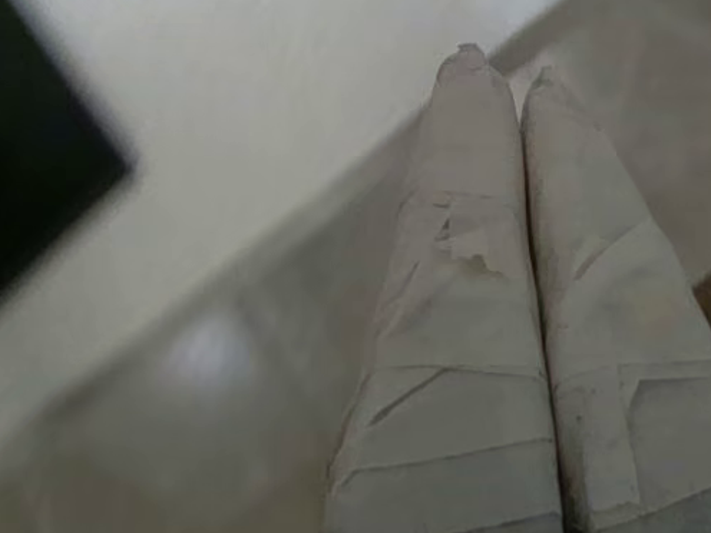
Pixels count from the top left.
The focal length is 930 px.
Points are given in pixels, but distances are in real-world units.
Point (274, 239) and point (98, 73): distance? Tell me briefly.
roughly 7.5 inches
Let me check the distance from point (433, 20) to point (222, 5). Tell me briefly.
About 5.9 inches apart.
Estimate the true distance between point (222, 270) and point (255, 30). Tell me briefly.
Straight line: 6.2 inches.
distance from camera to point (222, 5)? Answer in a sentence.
The camera is 23.7 inches from point (222, 5).
